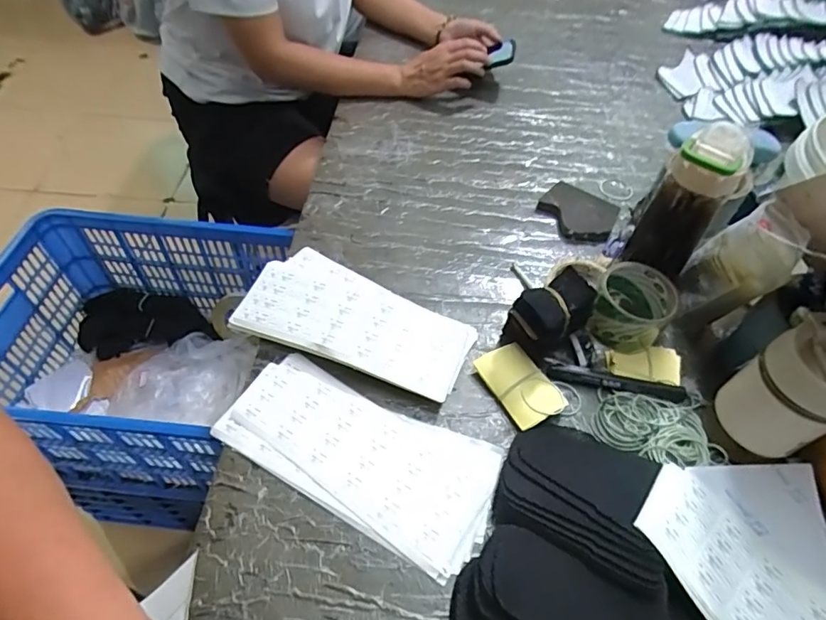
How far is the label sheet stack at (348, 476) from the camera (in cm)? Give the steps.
Endpoints: (253, 380), (485, 531)
Physical size ≈ 27.7 cm
Size in the image = √((485 − 253)² + (531 − 380)²) = 277 px
Focal length ≈ 510 px
Distance from the camera = focal length × physical size / size in the image = 510 × 27.7 / 277 = 51.0 cm
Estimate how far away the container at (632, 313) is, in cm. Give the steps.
Endpoints: (592, 311), (677, 310)
Physical size ≈ 9.9 cm
Size in the image = √((677 − 592)² + (311 − 310)²) = 85 px
Distance from the camera = focal length × physical size / size in the image = 510 × 9.9 / 85 = 59.4 cm
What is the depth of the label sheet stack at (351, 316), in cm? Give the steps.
Endpoints: (252, 284), (465, 360)
Physical size ≈ 26.4 cm
Size in the image = √((465 − 252)² + (360 − 284)²) = 226 px
Distance from the camera = focal length × physical size / size in the image = 510 × 26.4 / 226 = 59.6 cm
